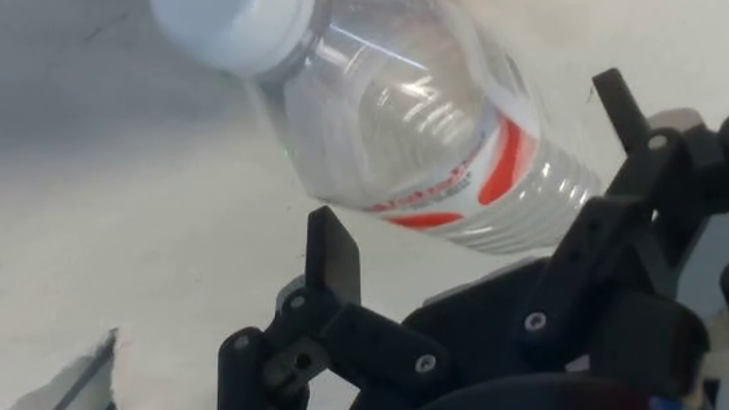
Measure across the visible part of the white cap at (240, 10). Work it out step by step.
Actual span: about 3.3 cm
Endpoints: (154, 10), (313, 10)
Apparent span = 313 - 154 = 159 px
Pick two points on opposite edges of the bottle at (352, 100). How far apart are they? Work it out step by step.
Actual span: about 5.7 cm
Endpoints: (289, 157), (456, 7)
Apparent span = sqrt((456 - 289)^2 + (157 - 7)^2) = 224 px
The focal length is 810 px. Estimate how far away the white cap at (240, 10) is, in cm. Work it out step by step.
Distance from the camera = focal length * actual span / apparent span = 810 * 3.3 / 159 = 16.8 cm
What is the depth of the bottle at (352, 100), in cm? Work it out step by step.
Distance from the camera = focal length * actual span / apparent span = 810 * 5.7 / 224 = 20.6 cm
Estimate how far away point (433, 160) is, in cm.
21.2
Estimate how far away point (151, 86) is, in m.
0.25
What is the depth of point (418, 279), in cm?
52.1
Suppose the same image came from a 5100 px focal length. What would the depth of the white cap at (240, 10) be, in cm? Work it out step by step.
Distance from the camera = focal length * actual span / apparent span = 5100 * 3.3 / 159 = 105.8 cm
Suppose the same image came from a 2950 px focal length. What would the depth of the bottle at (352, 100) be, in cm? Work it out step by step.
Distance from the camera = focal length * actual span / apparent span = 2950 * 5.7 / 224 = 75.1 cm
